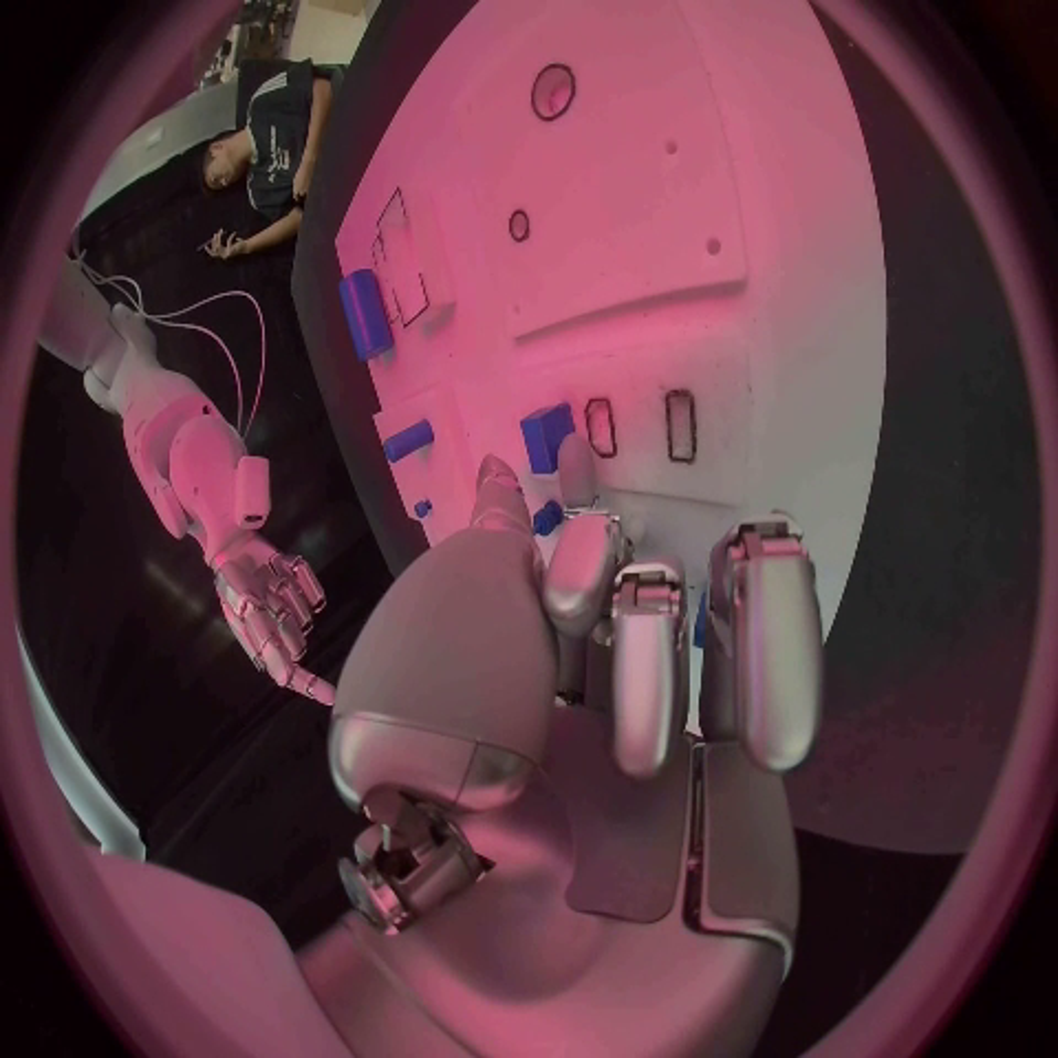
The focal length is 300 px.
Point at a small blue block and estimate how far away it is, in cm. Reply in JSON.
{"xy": [541, 430], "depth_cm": 12.8}
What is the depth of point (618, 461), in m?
0.135
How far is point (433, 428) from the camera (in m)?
0.219
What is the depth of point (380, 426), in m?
0.284
